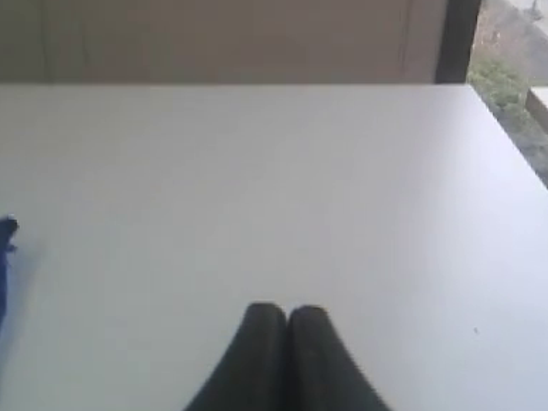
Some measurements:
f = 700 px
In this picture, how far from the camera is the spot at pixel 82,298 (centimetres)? 45.3 cm.
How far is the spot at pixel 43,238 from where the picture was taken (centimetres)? 50.5 cm.
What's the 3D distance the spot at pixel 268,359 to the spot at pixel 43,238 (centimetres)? 44.1 cm.
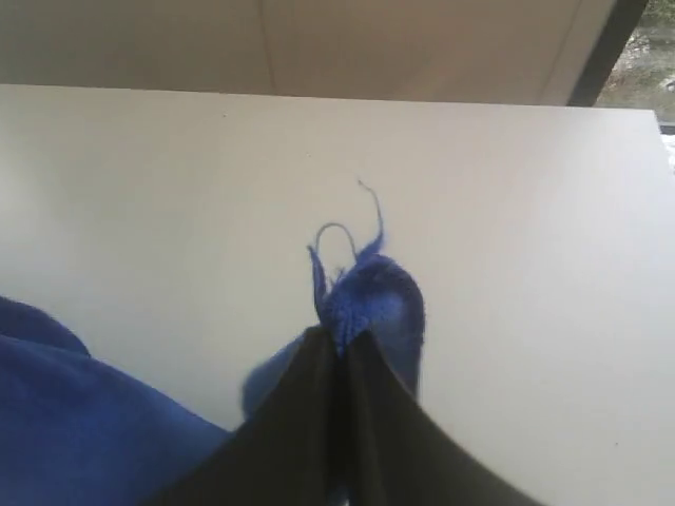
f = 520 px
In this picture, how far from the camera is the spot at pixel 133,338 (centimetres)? 48.8 cm.
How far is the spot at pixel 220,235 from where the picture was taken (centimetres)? 55.0 cm.
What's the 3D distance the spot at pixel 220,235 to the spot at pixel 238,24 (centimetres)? 55.3 cm.
